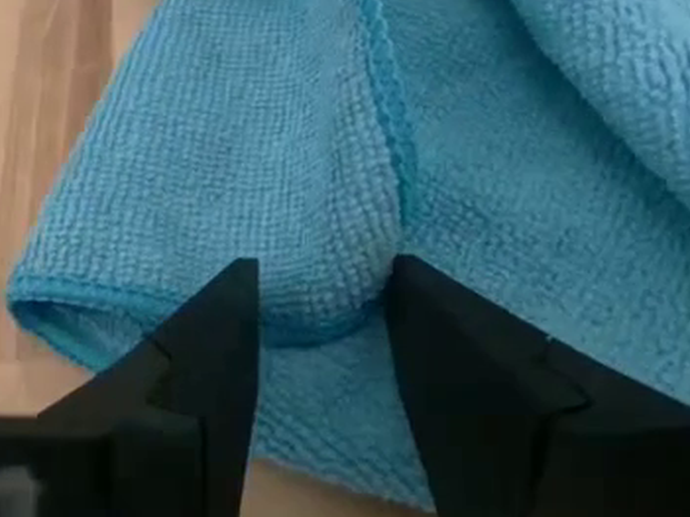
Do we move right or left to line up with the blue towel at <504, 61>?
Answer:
right
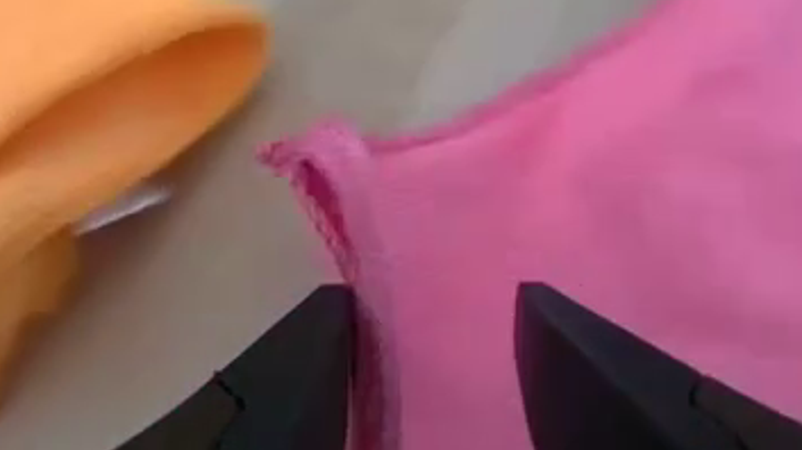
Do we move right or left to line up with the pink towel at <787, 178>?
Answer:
right
